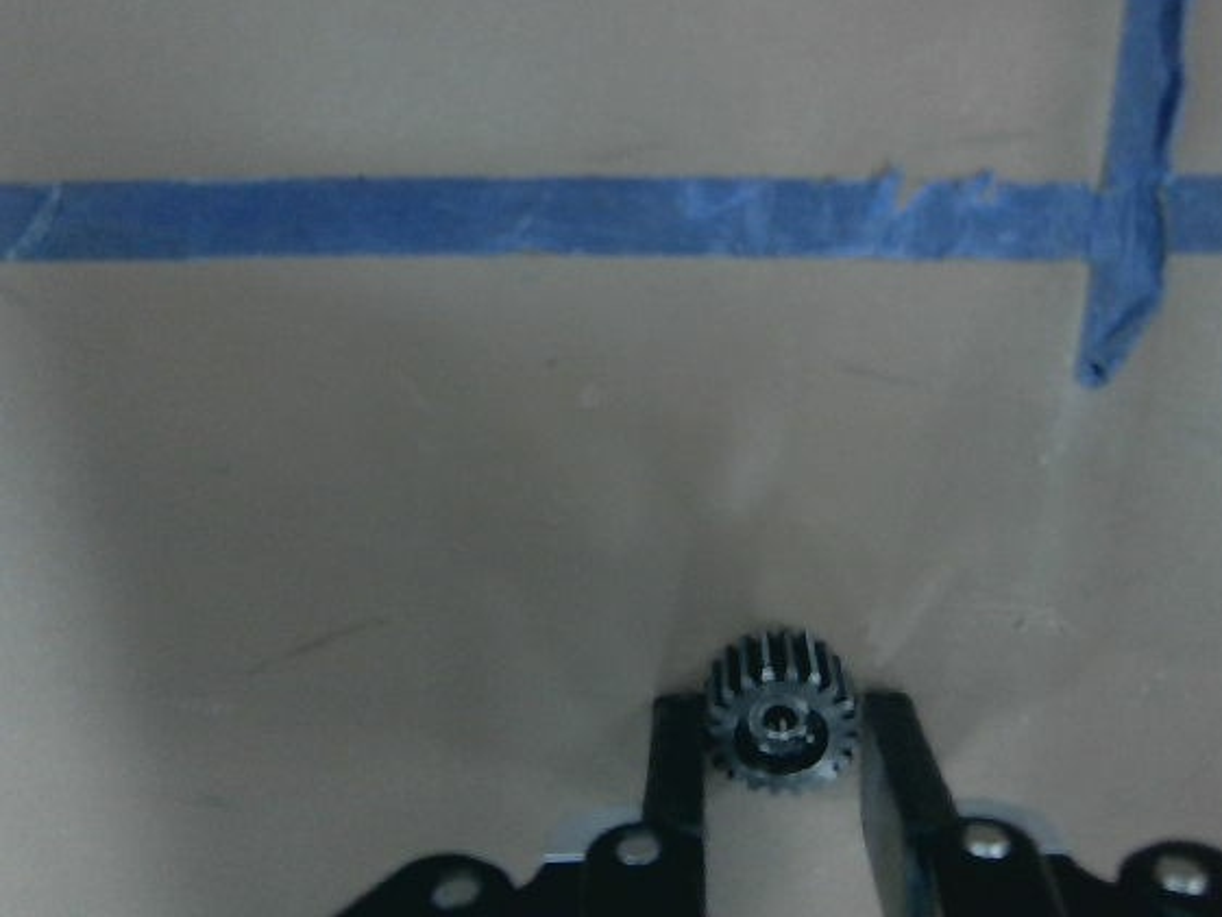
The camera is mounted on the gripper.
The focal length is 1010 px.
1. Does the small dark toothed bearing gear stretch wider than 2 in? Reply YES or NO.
NO
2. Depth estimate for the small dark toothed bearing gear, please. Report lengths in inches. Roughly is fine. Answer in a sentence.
The small dark toothed bearing gear sits 6 in from the camera.
